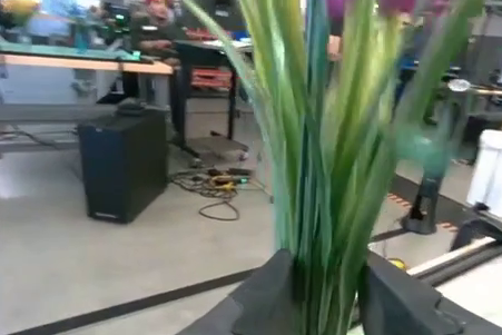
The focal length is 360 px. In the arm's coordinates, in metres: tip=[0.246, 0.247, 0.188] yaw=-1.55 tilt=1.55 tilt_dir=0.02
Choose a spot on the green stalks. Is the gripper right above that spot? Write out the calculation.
Green stalks: pixel (316, 166)
Where the gripper would land: (325, 265)
Offset right in the picture ≈ -0.008 m
Offset up in the picture ≈ -0.004 m
Picture right, in the arm's axes = (cos(yaw), sin(yaw)) = (cos(-1.55), sin(-1.55)) = (0.021, -1.000)
Picture up, in the arm's axes = (-sin(yaw), cos(yaw)) = (1.000, 0.021)
Move = offset right · picture right + offset up · picture up = -0.008 · (0.021, -1.000) + (-0.004) · (1.000, 0.021) = (-0.004, 0.008) m
Target = tip + move = (0.246, 0.247) + (-0.004, 0.008) = (0.242, 0.255) m
Length of the move = √((-0.004)² + 0.008²) = 0.009 m
Lined up (within 0.02 m)? 0.009 < 0.02, so yes
